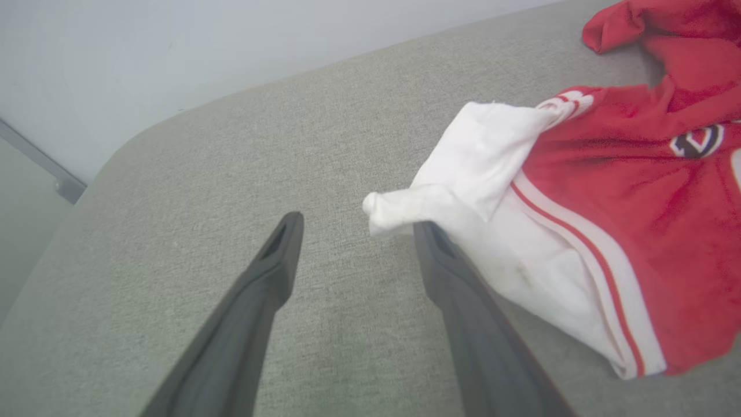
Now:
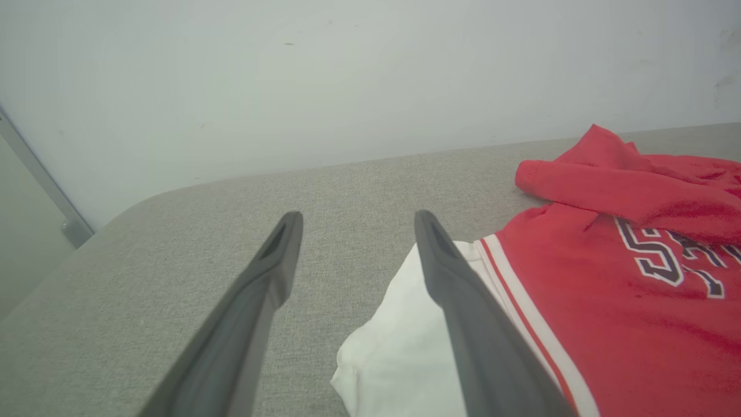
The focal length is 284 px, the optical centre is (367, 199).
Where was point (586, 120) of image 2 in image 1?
out of view
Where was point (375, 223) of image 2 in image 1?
[399, 106]
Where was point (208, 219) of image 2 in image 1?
[210, 137]
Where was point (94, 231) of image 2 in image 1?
[85, 185]
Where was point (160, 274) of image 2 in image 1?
[178, 198]
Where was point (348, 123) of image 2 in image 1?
[336, 13]
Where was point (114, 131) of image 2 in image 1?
[73, 70]
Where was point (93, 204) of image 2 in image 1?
[78, 158]
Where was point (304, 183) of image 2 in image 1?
[304, 83]
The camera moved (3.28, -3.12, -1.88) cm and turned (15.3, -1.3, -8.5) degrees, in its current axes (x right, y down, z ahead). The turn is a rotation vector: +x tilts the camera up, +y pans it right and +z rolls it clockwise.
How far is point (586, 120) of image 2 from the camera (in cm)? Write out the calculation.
In image 1: out of view, so can't triangulate
Depth by eye ≈ 55.8 cm
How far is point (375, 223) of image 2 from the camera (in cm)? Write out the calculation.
In image 1: (399, 106)
Lens distortion: small
Corrected for the turn = (399, 106) rotated by (-15.3, 1.3, 8.5) degrees = (411, 190)
Shift in x = 411 − 375 = 36 px
Pixels from centre = 411 − 367 = 44 px
Depth = (focal length × move right − pixels from centre × move ahead) / shift = (284 × 3.28 − 44 × (-1.88)) / 36 = (931.52 − (-82.72)) / 36 = 1014.24 / 36 = 28.2 cm
